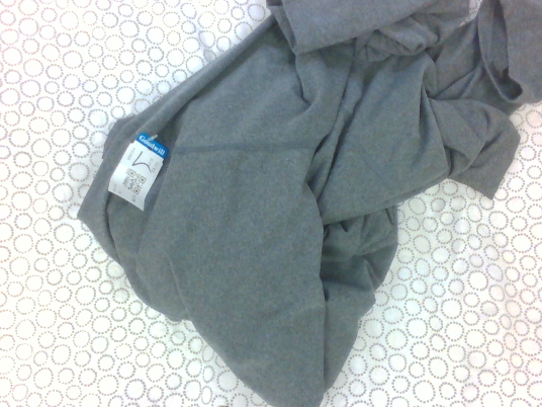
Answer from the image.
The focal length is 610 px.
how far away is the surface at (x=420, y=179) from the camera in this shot 20.2 in
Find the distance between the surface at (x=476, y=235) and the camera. 21.2 in
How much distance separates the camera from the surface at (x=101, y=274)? 20.3 in
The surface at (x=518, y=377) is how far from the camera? 20.8 in
